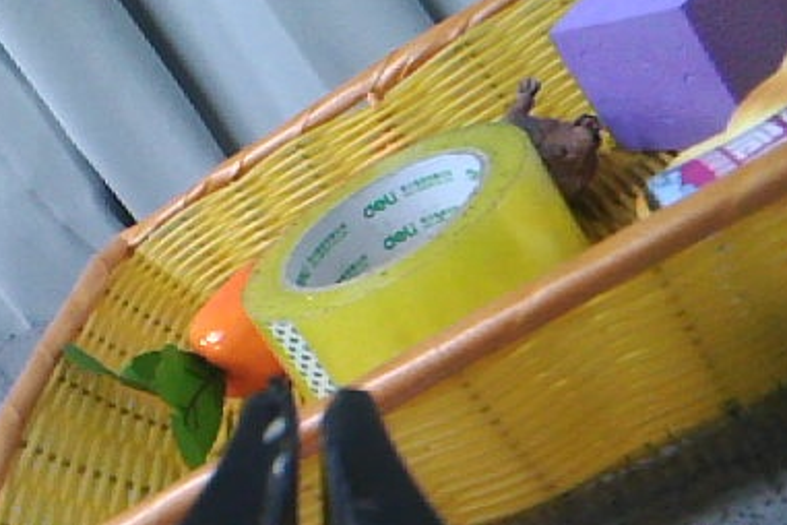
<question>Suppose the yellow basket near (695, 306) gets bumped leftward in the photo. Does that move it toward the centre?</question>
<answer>Yes.</answer>
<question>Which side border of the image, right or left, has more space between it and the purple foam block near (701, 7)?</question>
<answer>Left.</answer>
